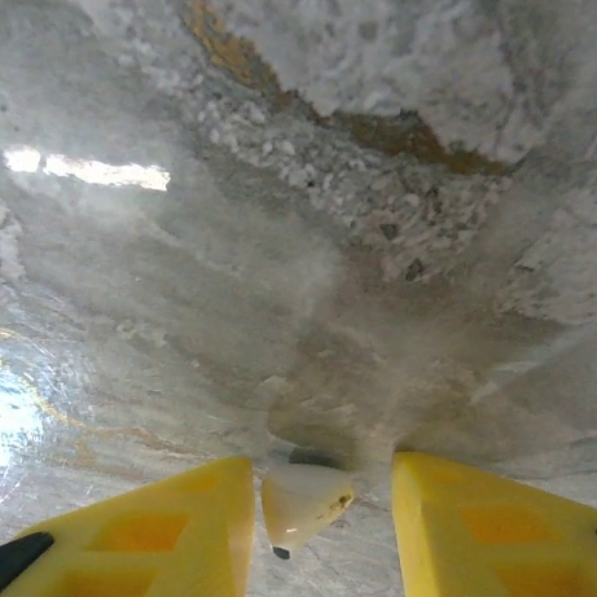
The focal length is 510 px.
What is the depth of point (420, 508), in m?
0.07
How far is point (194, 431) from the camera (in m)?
0.09
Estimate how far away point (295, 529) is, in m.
0.09
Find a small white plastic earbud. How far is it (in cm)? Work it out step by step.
Pixel: (304, 496)
Endpoints: (265, 525), (334, 468)
Apparent size = √((334 − 265)² + (525 − 468)²) = 89 px
Real size ≈ 1.6 cm
Depth = focal length × real size ÷ apparent size = 510 × 1.6 ÷ 89 = 9.2 cm
